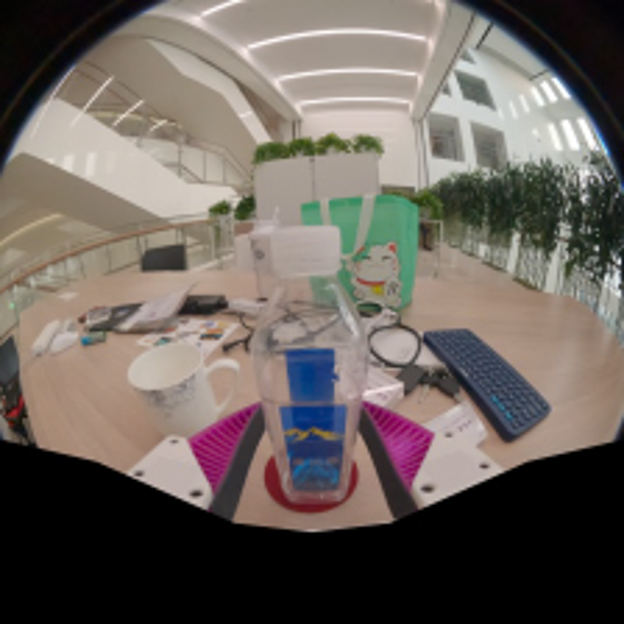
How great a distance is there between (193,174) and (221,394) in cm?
567.0

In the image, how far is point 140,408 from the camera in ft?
0.84

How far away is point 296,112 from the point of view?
6.08 metres

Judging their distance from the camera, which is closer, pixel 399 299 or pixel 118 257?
pixel 399 299

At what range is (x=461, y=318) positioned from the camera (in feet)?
1.66

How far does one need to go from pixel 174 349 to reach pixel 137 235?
4372 mm

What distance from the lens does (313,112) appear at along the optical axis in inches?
240.95

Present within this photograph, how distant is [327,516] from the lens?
148mm

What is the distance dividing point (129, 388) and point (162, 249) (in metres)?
1.72

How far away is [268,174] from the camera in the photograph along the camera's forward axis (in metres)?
2.69

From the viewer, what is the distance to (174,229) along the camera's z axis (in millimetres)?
4045

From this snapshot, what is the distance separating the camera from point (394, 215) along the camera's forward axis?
0.46 meters

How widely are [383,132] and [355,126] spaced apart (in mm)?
902

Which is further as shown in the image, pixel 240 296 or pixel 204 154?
pixel 204 154

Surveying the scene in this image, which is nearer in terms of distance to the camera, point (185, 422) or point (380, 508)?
point (380, 508)

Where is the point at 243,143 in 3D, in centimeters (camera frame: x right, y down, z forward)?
(-189.8, -454.9, 526.4)

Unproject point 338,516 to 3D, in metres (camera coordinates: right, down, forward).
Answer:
(0.021, 0.174, 0.147)

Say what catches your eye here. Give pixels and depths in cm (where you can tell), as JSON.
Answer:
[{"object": "round red coaster", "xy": [313, 508], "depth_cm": 15.7}, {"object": "white mug", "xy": [176, 377]}, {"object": "green box", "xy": [344, 215], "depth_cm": 49.7}, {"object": "clear plastic water bottle", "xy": [310, 399]}, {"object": "dark keyboard", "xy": [486, 377], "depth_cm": 28.2}, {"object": "wooden table", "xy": [516, 313], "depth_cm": 52.3}]
